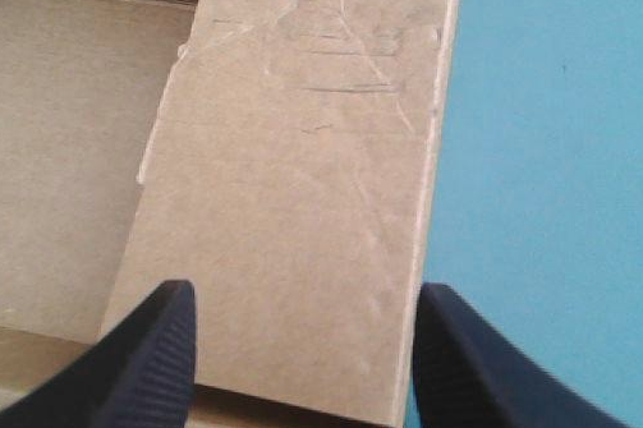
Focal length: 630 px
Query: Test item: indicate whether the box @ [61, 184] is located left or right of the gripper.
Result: Left
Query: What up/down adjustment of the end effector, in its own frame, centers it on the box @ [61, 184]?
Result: Down: 4.8 centimetres
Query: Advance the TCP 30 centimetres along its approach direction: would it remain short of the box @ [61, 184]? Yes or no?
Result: No
